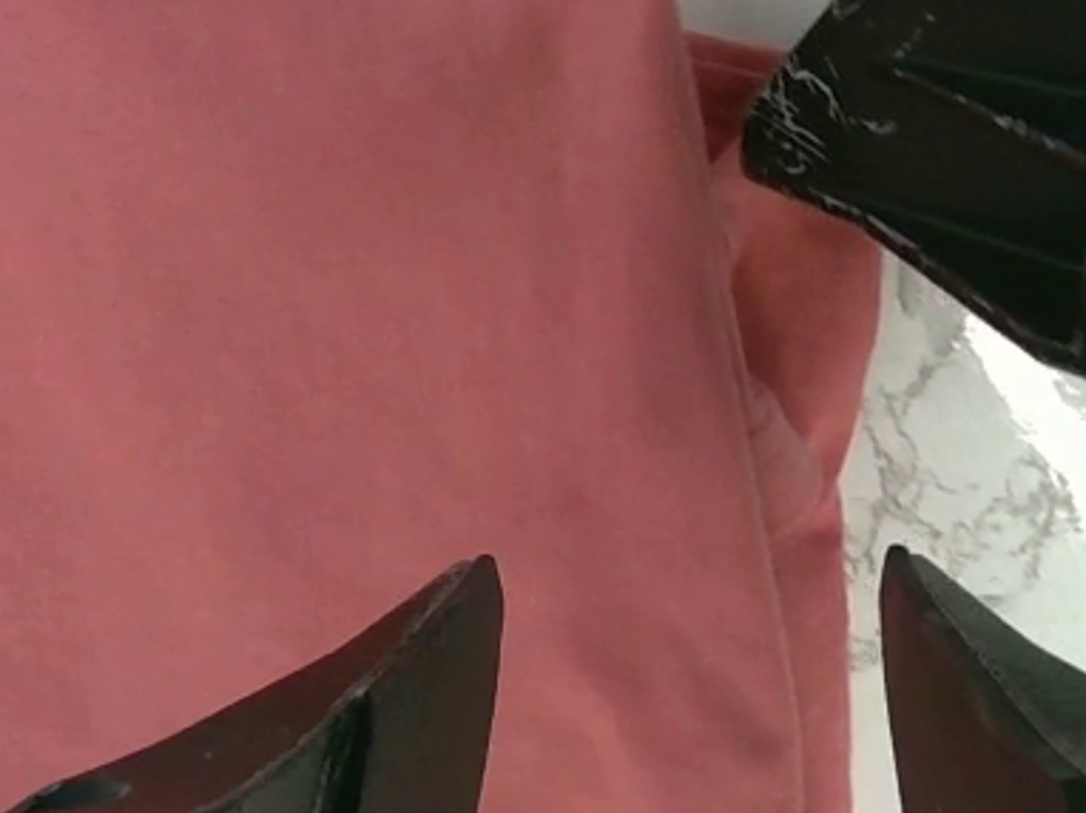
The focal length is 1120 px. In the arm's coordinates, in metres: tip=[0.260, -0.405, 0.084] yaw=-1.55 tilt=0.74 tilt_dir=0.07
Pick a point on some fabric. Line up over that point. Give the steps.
Fabric: pixel (274, 243)
Going straight down, the gripper lands at: (697, 526)
Offset right in the image ≈ -0.072 m
Offset up in the image ≈ 0.048 m
Image right, in the arm's axes = (cos(yaw), sin(yaw)) = (cos(-1.55), sin(-1.55)) = (0.021, -1.000)
Image up, in the arm's axes = (-sin(yaw), cos(yaw)) = (1.000, 0.021)
Move = offset right × image right + offset up × image up = -0.072 × (0.021, -1.000) + 0.048 × (1.000, 0.021) = (0.046, 0.073) m
Goal = tip + move = (0.260, -0.405) + (0.046, 0.073) = (0.306, -0.332) m
Length of the move = √(0.046² + 0.073²) = 0.086 m
Lined up already (within 0.02 m)? 0.086 ≥ 0.02, so no
